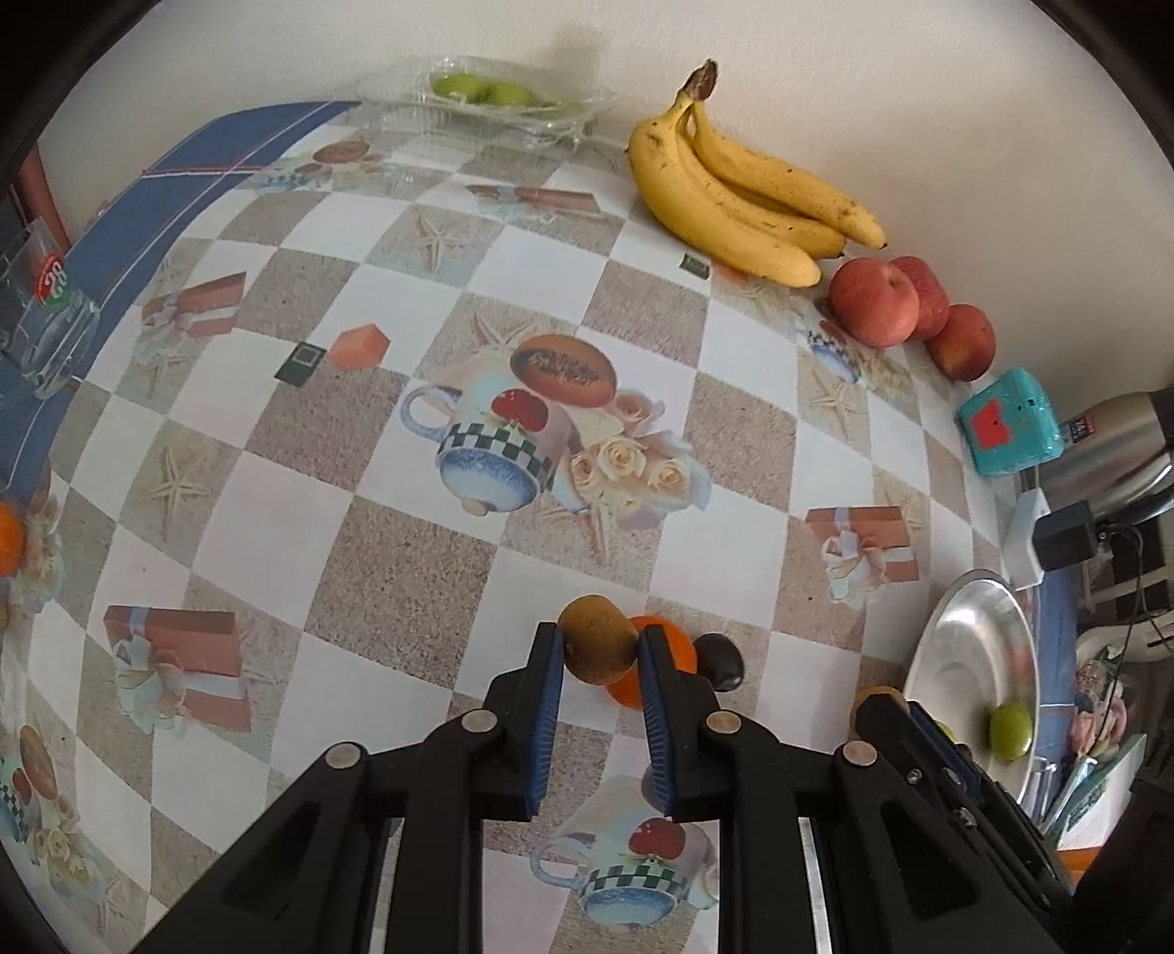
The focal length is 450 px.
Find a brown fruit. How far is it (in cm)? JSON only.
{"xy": [601, 637], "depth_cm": 11.6}
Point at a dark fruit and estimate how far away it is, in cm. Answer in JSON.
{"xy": [719, 660], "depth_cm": 16.8}
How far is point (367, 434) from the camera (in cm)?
17.7
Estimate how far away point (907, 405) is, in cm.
28.1
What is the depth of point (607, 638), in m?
0.116
